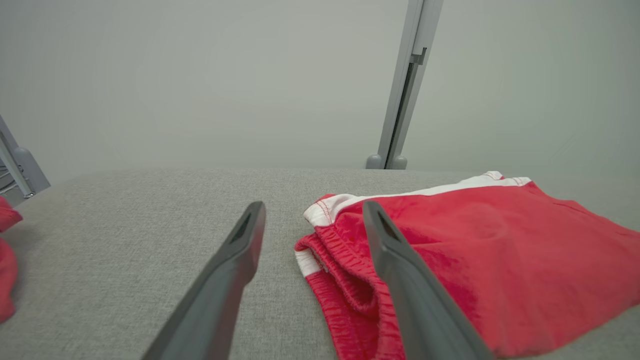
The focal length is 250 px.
farther from camera (the spot at 334,246 vs the spot at 241,101) = the spot at 241,101
depth at the spot at 200,64 = 526 mm
depth of the spot at 83,269 = 183 mm
depth to the spot at 318,104 = 588 mm
the spot at 106,87 depth from viewpoint = 542 mm
the spot at 211,159 depth estimate = 659 mm
the spot at 334,246 to the spot at 241,101 straight line = 516 mm
